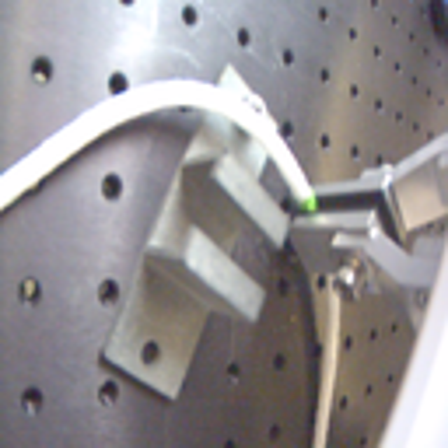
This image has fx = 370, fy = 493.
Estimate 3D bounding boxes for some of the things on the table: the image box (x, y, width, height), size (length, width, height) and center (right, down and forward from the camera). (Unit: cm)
metal bracket: [105, 116, 185, 283], [7.6, 2.9, 2.9], [-0.4, 0.6, 11.5] cm

